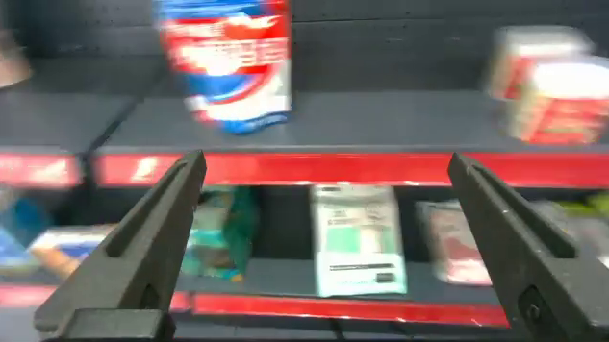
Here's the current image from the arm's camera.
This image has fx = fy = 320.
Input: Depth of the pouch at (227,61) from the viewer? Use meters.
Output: Maybe 0.363 meters.
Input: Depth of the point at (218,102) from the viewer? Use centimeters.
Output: It's about 39.1 centimeters away.
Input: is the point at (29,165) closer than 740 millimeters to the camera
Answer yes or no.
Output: yes
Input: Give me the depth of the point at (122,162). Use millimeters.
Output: 400 millimeters, roughly.
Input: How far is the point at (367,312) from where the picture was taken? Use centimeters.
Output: Around 62.7 centimeters.
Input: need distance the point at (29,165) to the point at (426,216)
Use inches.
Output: Roughly 29.0 inches.
